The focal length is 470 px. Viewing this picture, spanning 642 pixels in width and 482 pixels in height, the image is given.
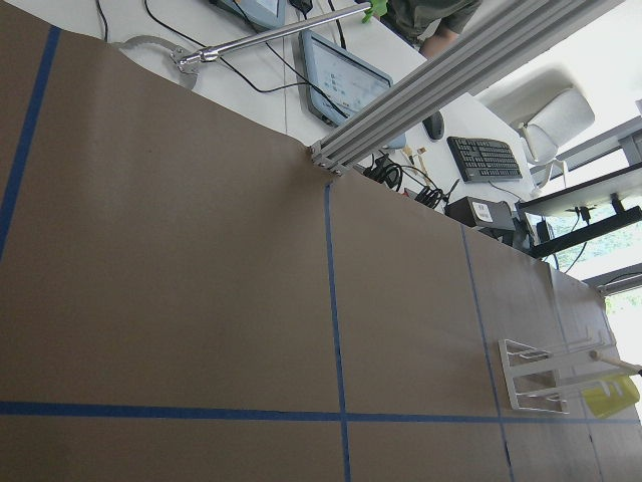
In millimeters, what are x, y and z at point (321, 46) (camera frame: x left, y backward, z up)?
(0, -1023, 432)

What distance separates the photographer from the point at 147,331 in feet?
1.512

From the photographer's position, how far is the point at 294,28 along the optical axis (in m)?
0.940

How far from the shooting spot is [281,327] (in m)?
0.575

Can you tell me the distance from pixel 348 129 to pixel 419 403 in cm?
42.0

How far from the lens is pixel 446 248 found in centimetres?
92.5

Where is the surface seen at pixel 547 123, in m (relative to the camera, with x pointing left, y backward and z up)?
(-1.205, -2.487, 0.644)

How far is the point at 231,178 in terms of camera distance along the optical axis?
605 mm

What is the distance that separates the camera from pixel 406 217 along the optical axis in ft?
2.833

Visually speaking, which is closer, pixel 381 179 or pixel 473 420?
pixel 473 420

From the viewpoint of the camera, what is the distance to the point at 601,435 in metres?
1.105

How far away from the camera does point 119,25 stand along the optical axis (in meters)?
0.706

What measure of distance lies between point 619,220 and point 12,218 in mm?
1361

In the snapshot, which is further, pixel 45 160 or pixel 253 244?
pixel 253 244

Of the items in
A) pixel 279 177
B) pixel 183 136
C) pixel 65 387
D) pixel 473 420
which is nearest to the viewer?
pixel 65 387

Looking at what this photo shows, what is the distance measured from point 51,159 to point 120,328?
0.180 metres

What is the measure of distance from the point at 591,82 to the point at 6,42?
2.676 metres

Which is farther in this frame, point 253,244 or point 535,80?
point 535,80

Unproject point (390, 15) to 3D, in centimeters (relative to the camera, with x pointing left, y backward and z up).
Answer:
(-24.6, -165.9, 81.1)

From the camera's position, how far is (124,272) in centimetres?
46.6

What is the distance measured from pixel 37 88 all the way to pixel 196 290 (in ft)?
0.857

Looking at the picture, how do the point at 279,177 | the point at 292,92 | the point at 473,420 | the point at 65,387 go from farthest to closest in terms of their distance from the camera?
1. the point at 292,92
2. the point at 473,420
3. the point at 279,177
4. the point at 65,387

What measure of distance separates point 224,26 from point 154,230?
1.744ft
